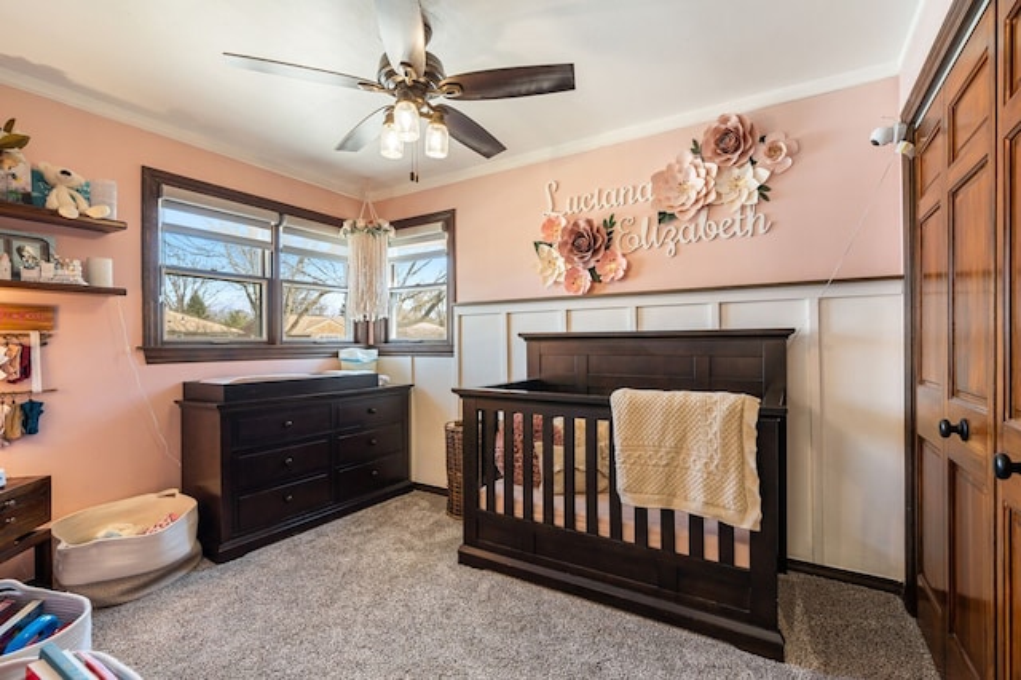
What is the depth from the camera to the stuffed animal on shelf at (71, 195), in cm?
215.8
